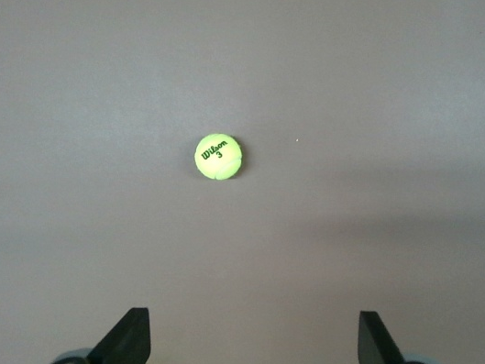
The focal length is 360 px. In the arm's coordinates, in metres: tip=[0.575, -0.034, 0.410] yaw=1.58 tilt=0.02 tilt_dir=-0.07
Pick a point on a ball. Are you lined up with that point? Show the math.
Ball: at (219, 157)
Going straight down, the gripper lands at: (271, 206)
Error right in the picture ≈ -0.070 m
Error up in the picture ≈ 0.082 m
Picture right, in the arm's axes = (cos(yaw), sin(yaw)) = (cos(1.58), sin(1.58)) = (-0.009, 1.000)
Picture up, in the arm's axes = (-sin(yaw), cos(yaw)) = (-1.000, -0.009)
Move = error right · picture right + error up · picture up = -0.070 · (-0.009, 1.000) + 0.082 · (-1.000, -0.009) = (-0.081, -0.071) m
Target = tip + move = (0.575, -0.034) + (-0.081, -0.071) = (0.494, -0.105) m
Length of the move = √((-0.081)² + (-0.071)²) = 0.108 m
Lined up (within 0.02 m)? 0.108 ≥ 0.02, so no
